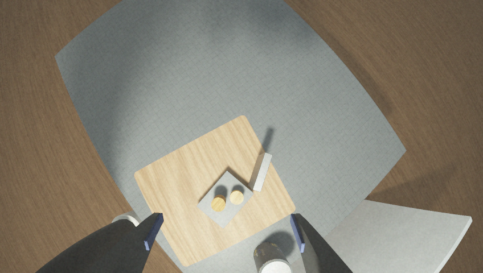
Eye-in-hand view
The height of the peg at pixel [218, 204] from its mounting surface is 56 mm.
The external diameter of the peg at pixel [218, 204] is 28 mm.
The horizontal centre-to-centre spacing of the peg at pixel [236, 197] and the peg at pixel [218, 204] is 38 mm.
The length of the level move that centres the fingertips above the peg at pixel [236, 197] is 29 mm.
